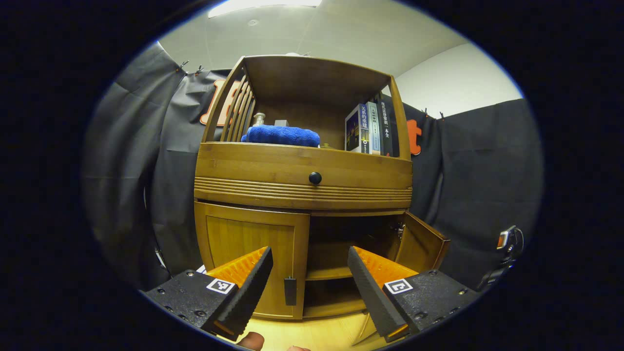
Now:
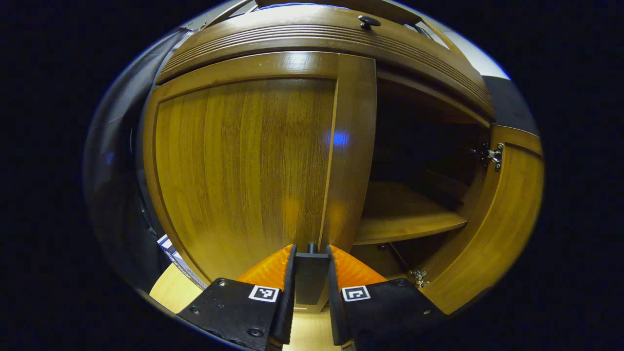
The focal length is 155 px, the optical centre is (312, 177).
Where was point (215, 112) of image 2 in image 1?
[243, 233]
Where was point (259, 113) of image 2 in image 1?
[264, 237]
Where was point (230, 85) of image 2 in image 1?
[249, 222]
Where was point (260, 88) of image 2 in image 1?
[263, 227]
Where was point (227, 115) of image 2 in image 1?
[250, 235]
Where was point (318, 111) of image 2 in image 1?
[286, 237]
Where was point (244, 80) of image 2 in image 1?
[255, 221]
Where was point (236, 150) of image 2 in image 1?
[255, 249]
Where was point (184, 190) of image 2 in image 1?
[226, 260]
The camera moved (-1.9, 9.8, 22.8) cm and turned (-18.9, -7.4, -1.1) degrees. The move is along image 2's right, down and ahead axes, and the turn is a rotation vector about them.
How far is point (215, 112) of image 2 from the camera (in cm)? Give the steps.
Match in image 1: (243, 233)
Lens distortion: too large to triangulate
Estimated depth ≈ 11.3 cm
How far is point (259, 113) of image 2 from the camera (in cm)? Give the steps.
Match in image 1: (264, 237)
Lens distortion: too large to triangulate
Estimated depth ≈ 11.5 cm
